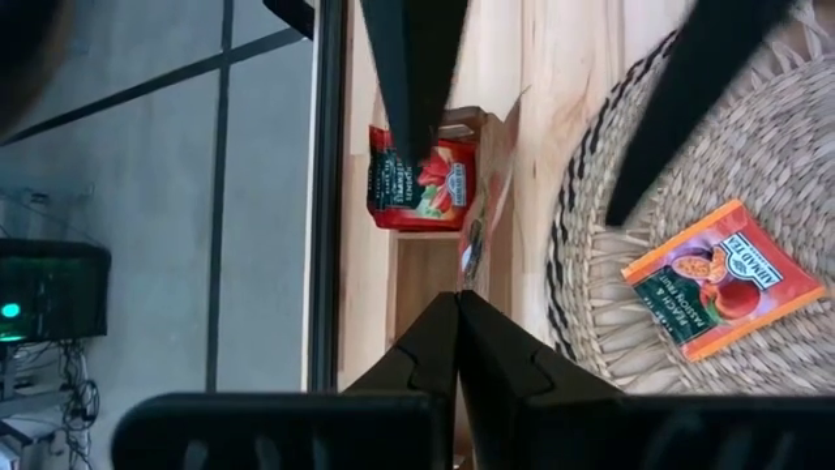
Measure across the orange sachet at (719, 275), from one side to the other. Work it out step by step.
Physical size ≈ 6.5 cm
Edge pixels: (689, 227), (754, 329)
Size in the image = √((754 - 689)² + (329 - 227)²) = 121 px
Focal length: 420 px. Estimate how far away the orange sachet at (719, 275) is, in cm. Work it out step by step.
Distance from the camera = focal length · physical size / size in the image = 420 · 6.5 / 121 = 22.6 cm
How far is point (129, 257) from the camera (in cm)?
220.0
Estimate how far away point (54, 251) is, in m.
2.086
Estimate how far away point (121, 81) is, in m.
2.405
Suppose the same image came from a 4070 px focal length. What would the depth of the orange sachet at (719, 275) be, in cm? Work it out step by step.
Distance from the camera = focal length · physical size / size in the image = 4070 · 6.5 / 121 = 218.6 cm
